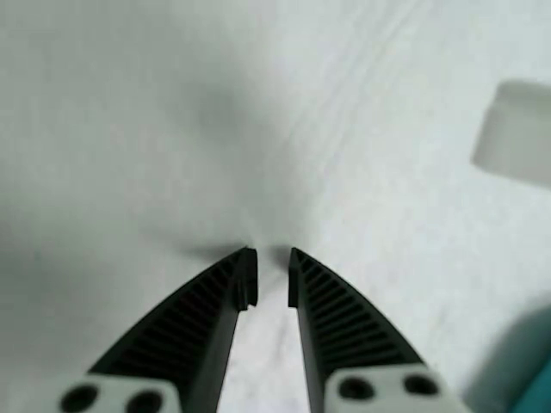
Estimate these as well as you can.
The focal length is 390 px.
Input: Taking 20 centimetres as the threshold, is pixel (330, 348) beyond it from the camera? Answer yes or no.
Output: no
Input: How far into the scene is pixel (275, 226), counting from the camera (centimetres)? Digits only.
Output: 14.5
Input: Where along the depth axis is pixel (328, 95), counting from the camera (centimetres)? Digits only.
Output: 13.3
